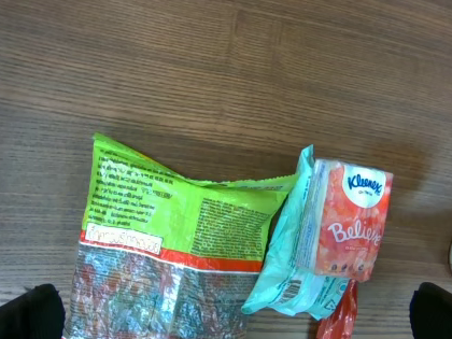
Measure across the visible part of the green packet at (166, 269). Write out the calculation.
Actual size ≈ 12.1 cm
Endpoints: (78, 253), (253, 285)
Size in the image = √((253 - 78)² + (285 - 253)²) = 178 px
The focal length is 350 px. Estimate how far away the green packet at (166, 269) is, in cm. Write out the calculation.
Depth = focal length × actual size / size in the image = 350 × 12.1 / 178 = 23.8 cm
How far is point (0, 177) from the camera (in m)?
0.227
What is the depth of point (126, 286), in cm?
23.1
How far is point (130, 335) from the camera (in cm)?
23.2
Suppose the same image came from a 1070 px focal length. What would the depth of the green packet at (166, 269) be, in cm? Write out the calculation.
Depth = focal length × actual size / size in the image = 1070 × 12.1 / 178 = 72.7 cm
